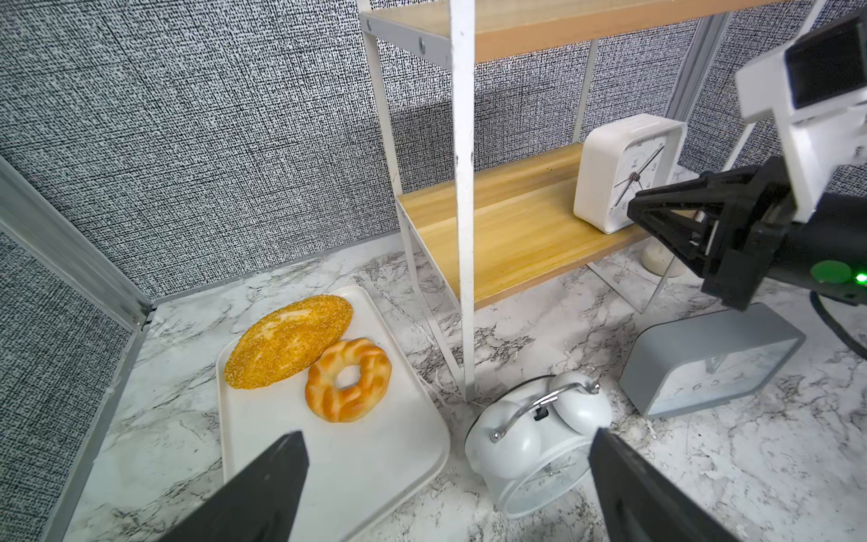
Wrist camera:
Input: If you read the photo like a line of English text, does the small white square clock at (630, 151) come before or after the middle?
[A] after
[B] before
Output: [A]
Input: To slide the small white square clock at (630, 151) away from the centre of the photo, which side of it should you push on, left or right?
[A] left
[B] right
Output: [A]
